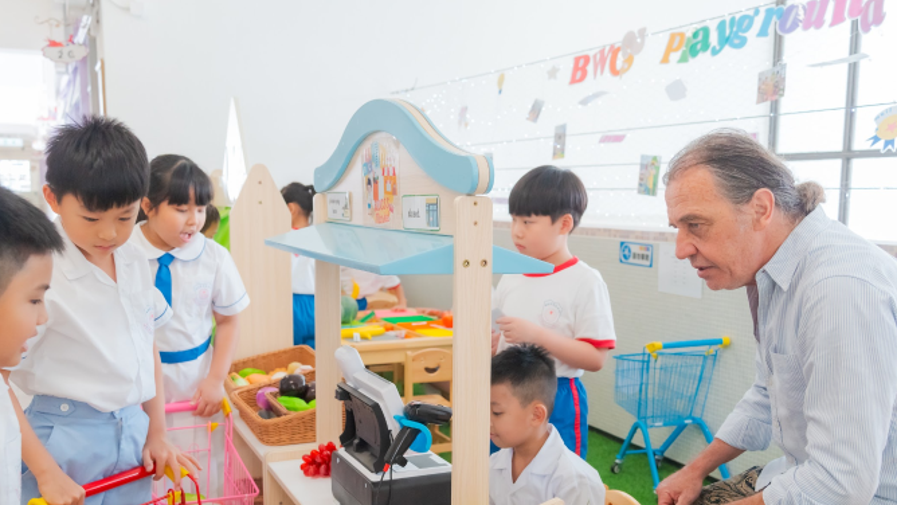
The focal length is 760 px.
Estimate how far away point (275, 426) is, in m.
2.564
